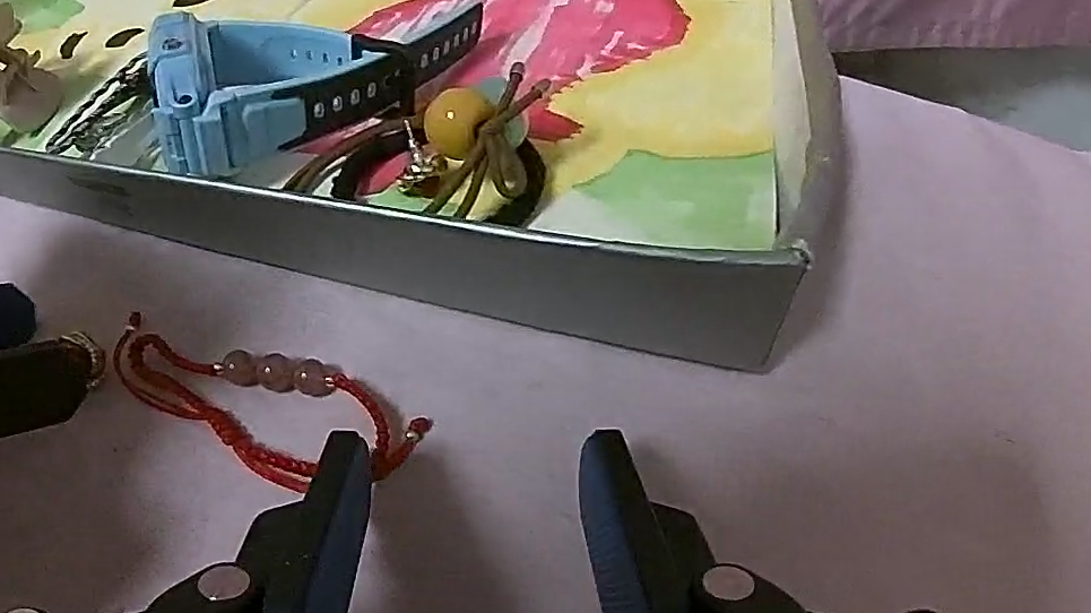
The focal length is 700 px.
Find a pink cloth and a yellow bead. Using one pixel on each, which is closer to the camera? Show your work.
Pink cloth: pixel (1055, 407), depth ≈ 12.4 cm
Yellow bead: pixel (458, 111), depth ≈ 16.3 cm
Depths: 12.4 < 16.3
Answer: pink cloth
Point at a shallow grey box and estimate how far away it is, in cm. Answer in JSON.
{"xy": [659, 300], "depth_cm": 12.8}
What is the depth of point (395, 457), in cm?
13.4
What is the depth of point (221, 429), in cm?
13.8
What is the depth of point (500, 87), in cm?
17.0
